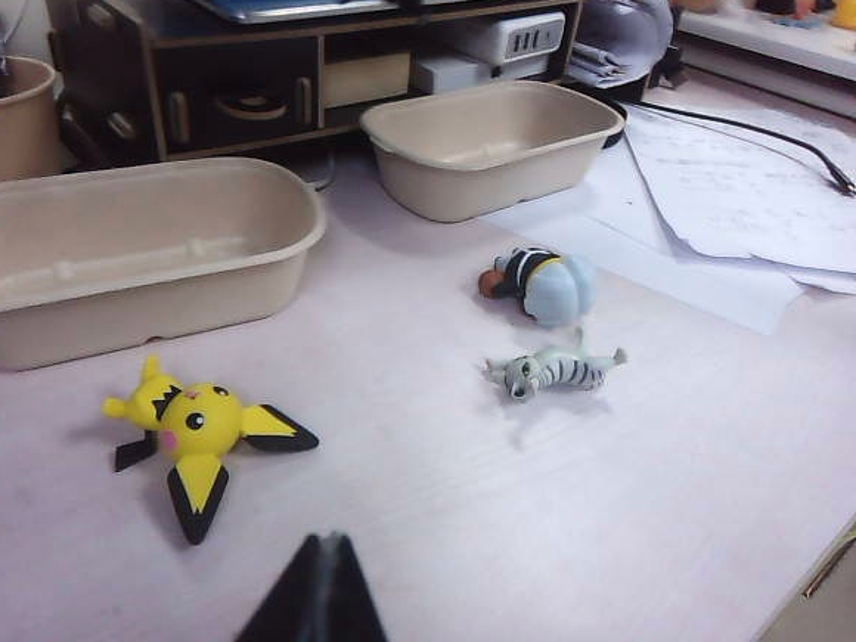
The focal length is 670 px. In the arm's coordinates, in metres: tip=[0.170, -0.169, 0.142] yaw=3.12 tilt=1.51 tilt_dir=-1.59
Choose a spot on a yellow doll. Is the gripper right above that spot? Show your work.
Yellow doll: pixel (198, 427)
Where the gripper would land: below the image
Error right in the image ≈ -0.061 m
Error up in the image ≈ 0.121 m
Image right, in the arm's axes = (cos(yaw), sin(yaw)) = (cos(3.12), sin(3.12)) = (-1.000, 0.022)
Image up, in the arm's axes = (-sin(yaw), cos(yaw)) = (-0.022, -1.000)
Move = error right × image right + error up × image up = -0.061 × (-1.000, 0.022) + 0.121 × (-0.022, -1.000) = (0.058, -0.122) m
Target = tip + move = (0.170, -0.169) + (0.058, -0.122) = (0.228, -0.291) m
Distance to move = √(0.058² + (-0.122)²) = 0.135 m
Lined up (within 0.02 m)? 0.135 ≥ 0.02, so no
